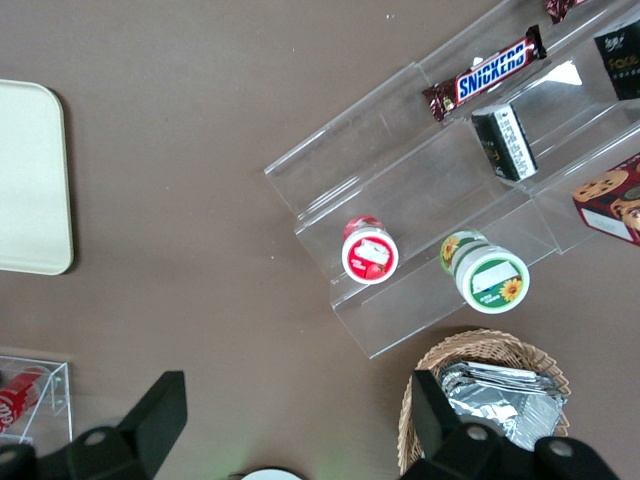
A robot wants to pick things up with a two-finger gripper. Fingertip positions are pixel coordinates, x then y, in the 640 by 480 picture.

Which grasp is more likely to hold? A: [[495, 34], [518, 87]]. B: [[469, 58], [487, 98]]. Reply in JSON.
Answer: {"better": "A", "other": "blocked"}

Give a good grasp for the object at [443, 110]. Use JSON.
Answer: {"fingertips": [[465, 50], [502, 98]]}

